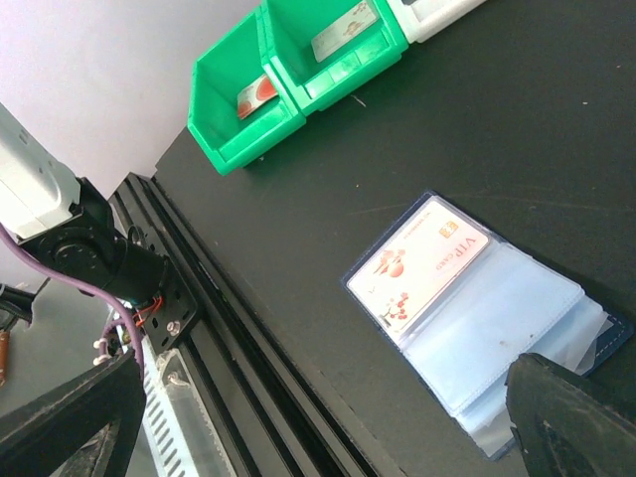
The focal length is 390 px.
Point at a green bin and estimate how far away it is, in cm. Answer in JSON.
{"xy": [233, 141], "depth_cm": 43.4}
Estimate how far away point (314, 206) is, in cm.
37.7
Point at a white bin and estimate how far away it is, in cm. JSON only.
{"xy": [422, 19], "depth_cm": 34.8}
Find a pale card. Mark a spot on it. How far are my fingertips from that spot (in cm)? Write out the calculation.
Where the fingertips would meet: pixel (325, 375), depth ~ 9.6 cm
Pale card: pixel (435, 243), depth ~ 27.2 cm
Ahead = object depth - fingertip depth = 27.2 - 9.6 = 17.6 cm
Right of the fingertips ~ 8.3 cm
Down from the fingertips ~ -3.0 cm
Straight-line distance = sqrt(ahead**2 + right**2 + down**2) = sqrt(17.6**2 + 8.3**2 + (-3.0)**2) = 19.7 cm
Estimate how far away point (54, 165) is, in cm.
34.4
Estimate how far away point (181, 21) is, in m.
0.627
